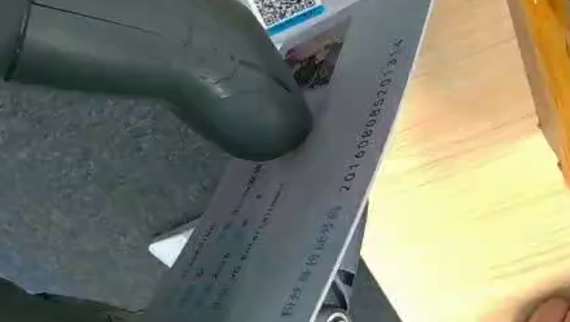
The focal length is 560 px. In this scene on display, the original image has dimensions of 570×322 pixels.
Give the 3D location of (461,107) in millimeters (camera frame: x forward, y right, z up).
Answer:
(284, 88, 26)

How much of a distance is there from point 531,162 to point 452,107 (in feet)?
0.231

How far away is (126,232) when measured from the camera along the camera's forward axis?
5.071ft

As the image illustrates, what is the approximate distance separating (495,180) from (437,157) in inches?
1.77

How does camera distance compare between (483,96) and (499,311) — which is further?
(499,311)

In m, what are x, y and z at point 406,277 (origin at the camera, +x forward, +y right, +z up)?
(0.378, 0.082, -0.080)

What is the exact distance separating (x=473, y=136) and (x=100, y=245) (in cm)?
145.3

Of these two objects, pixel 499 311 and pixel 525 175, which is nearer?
pixel 525 175

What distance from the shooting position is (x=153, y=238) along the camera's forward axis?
5.150 ft

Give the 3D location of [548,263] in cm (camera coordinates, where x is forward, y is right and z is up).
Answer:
(38.4, 18.3, -7.1)

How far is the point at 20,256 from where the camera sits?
1.594 meters

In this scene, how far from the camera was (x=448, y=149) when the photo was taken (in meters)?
0.302

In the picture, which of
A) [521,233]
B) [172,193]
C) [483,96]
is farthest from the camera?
[172,193]

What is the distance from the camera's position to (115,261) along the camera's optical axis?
5.382ft

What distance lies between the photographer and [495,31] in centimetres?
25.6

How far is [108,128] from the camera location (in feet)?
4.203

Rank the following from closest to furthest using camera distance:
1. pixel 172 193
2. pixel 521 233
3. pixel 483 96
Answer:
1. pixel 483 96
2. pixel 521 233
3. pixel 172 193

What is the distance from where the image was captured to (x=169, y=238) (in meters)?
1.518

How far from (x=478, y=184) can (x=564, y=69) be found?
0.133m

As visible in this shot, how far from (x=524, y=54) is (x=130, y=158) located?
1.192m

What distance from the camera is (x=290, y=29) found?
207mm

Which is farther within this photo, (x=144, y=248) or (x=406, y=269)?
(x=144, y=248)

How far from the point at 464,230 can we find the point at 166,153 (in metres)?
1.072
